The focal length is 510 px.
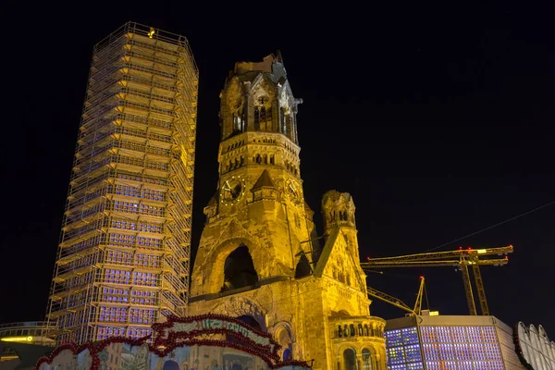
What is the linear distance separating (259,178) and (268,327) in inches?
636

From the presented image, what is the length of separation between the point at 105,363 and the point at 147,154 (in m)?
24.2

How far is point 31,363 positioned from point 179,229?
1653 centimetres

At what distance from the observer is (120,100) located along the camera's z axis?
160ft

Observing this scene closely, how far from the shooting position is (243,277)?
53219 mm

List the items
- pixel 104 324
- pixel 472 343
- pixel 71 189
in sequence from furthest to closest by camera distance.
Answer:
pixel 472 343 → pixel 71 189 → pixel 104 324

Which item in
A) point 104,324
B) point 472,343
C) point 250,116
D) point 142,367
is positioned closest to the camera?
point 142,367

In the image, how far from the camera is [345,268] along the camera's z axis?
5078 centimetres

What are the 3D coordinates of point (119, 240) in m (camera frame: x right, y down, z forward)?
(-13.17, 4.60, 42.84)

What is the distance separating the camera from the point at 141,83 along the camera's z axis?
164 feet

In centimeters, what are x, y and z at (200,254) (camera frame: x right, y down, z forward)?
(-802, 725, 5328)

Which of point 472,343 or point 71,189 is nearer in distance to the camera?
point 71,189

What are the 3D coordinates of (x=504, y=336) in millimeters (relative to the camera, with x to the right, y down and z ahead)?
(33945, 22607, 76688)

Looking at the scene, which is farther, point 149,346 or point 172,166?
point 172,166

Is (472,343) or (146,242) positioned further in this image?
(472,343)

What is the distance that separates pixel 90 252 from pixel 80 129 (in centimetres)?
1402

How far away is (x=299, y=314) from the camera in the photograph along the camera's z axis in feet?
146

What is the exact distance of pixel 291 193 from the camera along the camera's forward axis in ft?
183

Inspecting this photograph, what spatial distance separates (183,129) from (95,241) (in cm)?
1579

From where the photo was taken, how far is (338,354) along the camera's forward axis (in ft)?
140

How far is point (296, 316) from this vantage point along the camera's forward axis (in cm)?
4425

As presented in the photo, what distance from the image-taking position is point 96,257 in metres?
41.2

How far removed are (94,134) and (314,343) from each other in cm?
2777
